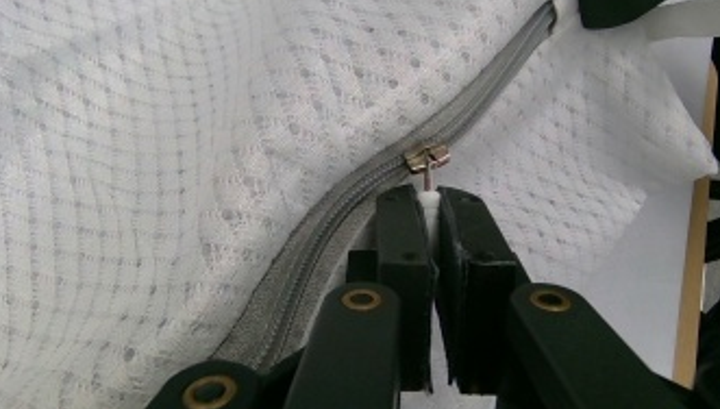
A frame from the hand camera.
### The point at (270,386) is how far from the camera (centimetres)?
6 centimeters

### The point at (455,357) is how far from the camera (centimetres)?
8 centimeters

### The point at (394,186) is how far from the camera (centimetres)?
13 centimeters

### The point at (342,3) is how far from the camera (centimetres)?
14 centimeters

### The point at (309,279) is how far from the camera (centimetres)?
12 centimeters

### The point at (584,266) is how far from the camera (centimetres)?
18 centimeters

